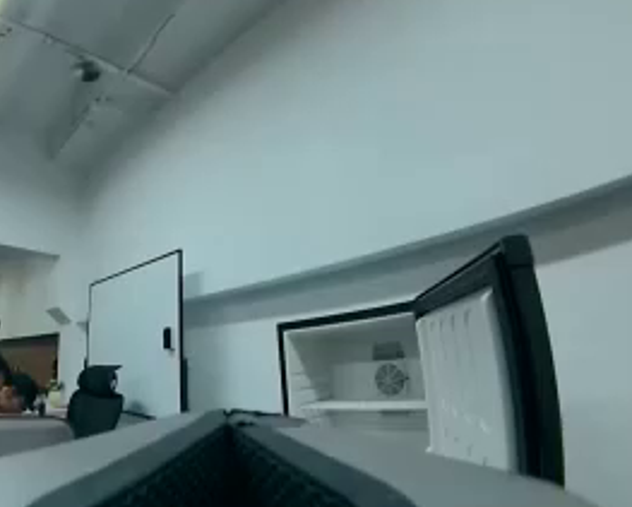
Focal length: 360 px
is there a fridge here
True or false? true
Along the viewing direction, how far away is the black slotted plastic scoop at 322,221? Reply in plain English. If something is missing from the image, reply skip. skip
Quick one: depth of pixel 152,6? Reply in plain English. Roughly 5.9 ft.
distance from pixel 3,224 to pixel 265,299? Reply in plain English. Looks like 8.9 ft.
